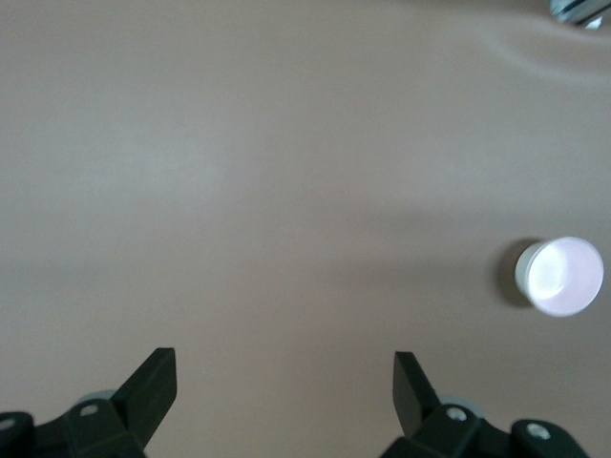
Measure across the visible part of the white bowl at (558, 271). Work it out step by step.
Actual span ~ 12.2 cm
Edge pixels: (559, 238), (559, 316)
Apparent span = 316 - 238 = 78 px
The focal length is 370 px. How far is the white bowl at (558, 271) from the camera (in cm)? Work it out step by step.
Depth = focal length * actual span / apparent span = 370 * 12.2 / 78 = 57.9 cm
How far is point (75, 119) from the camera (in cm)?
55.1
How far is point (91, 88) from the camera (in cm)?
54.8
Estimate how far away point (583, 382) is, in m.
0.63
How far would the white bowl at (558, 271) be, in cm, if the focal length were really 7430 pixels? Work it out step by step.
Depth = focal length * actual span / apparent span = 7430 * 12.2 / 78 = 1162.1 cm
